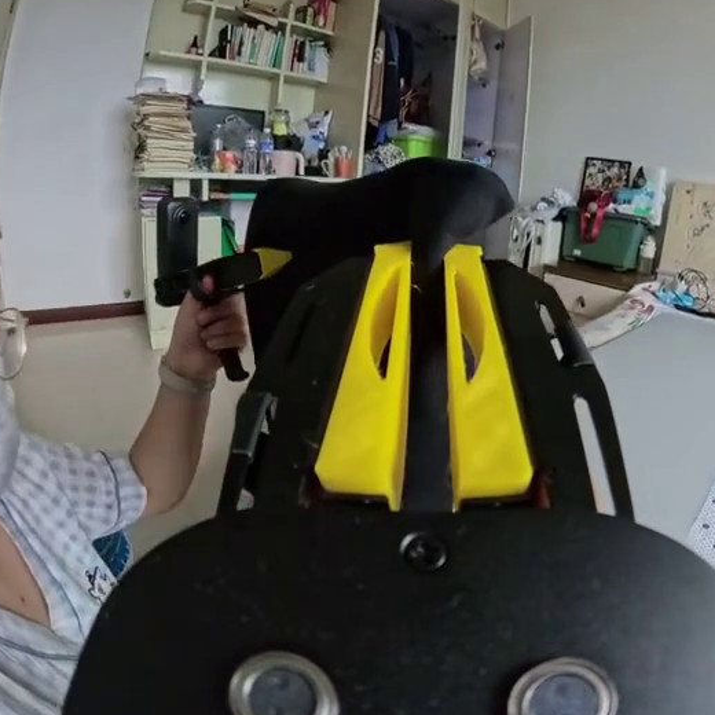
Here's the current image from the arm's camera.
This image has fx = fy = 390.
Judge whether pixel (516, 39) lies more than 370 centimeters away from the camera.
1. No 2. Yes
1.
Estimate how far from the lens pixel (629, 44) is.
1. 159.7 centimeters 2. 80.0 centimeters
1.
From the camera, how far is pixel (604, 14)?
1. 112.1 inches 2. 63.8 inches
2.
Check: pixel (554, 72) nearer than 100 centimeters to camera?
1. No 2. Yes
1.
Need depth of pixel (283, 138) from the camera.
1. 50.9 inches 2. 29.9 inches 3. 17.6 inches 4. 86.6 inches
4.
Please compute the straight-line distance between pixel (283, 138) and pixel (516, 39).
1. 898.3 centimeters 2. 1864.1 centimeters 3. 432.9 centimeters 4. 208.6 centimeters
4.
